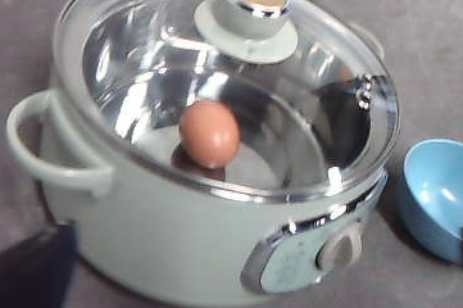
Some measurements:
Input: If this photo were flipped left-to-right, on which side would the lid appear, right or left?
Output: Right
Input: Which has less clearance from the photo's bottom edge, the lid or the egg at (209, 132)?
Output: The egg
